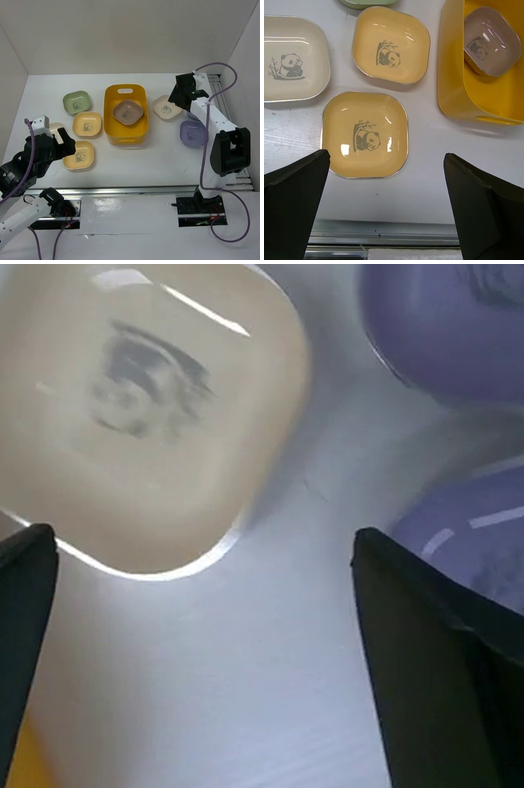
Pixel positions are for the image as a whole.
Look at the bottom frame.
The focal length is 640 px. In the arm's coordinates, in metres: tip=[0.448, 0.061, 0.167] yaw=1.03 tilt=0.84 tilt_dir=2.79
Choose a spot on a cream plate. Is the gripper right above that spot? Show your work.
Cream plate: pixel (131, 390)
Spot straight below the gripper: (281, 484)
Gap right in the image ≈ -0.072 m
Gap up in the image ≈ 0.043 m
Image right, in the arm's axes = (cos(yaw), sin(yaw)) = (cos(1.03), sin(1.03)) = (0.515, 0.857)
Image up, in the arm's axes = (-sin(yaw), cos(yaw)) = (-0.857, 0.515)
Move = gap right × image right + gap up × image up = -0.072 × (0.515, 0.857) + 0.043 × (-0.857, 0.515) = (-0.074, -0.040) m
Target = tip + move = (0.448, 0.061) + (-0.074, -0.040) = (0.374, 0.021) m
Length of the move = √((-0.074)² + (-0.040)²) = 0.084 m
Lined up (within 0.02 m)? 0.084 ≥ 0.02, so no
